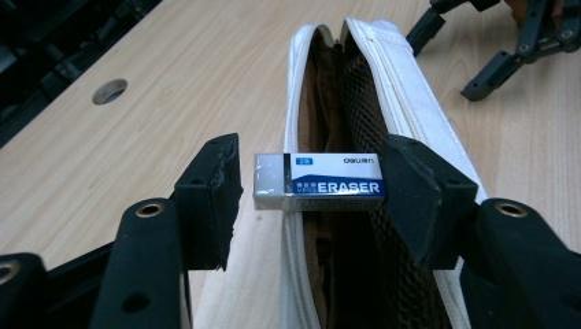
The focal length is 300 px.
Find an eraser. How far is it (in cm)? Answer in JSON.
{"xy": [306, 181], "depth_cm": 9.9}
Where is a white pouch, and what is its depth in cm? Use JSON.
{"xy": [332, 118], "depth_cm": 18.4}
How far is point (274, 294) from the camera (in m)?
0.195
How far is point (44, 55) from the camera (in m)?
1.513
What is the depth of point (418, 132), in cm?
11.9
